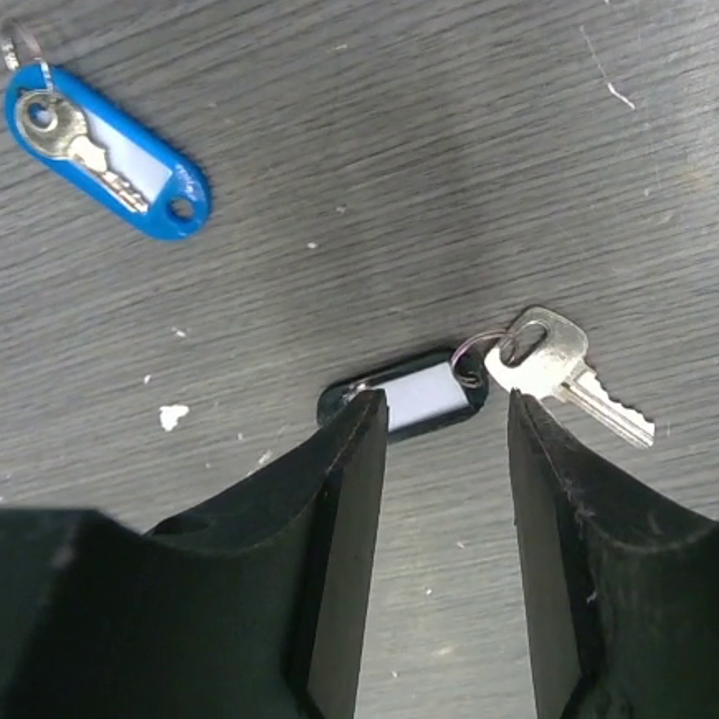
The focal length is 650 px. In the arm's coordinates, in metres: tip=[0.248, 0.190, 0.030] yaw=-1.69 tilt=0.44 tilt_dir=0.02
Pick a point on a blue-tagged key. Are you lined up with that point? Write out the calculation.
Blue-tagged key: at (61, 123)
Going straight down, the gripper lands at: (452, 368)
Error right in the image ≈ -0.086 m
Error up in the image ≈ 0.061 m
Image right, in the arm's axes = (cos(yaw), sin(yaw)) = (cos(-1.69), sin(-1.69)) = (-0.119, -0.993)
Image up, in the arm's axes = (-sin(yaw), cos(yaw)) = (0.993, -0.119)
Move = error right × image right + error up × image up = -0.086 × (-0.119, -0.993) + 0.061 × (0.993, -0.119) = (0.071, 0.078) m
Target = tip + move = (0.248, 0.190) + (0.071, 0.078) = (0.319, 0.268) m
Length of the move = √(0.071² + 0.078²) = 0.105 m
Lined up (within 0.02 m)? 0.105 ≥ 0.02, so no
